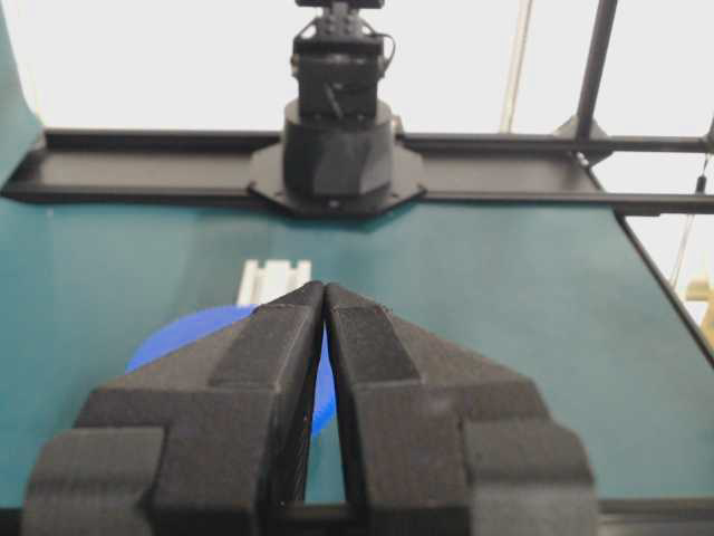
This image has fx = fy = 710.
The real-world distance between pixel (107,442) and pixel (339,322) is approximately 5.6 cm.
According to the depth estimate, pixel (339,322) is 12.8 cm from the camera.
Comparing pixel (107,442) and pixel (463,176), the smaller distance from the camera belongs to pixel (107,442).
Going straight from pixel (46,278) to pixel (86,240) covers 7.6 cm.
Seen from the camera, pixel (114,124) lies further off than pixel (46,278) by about 53.7 cm.
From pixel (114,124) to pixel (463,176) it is 64.8 cm.
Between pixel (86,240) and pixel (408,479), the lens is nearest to pixel (408,479).
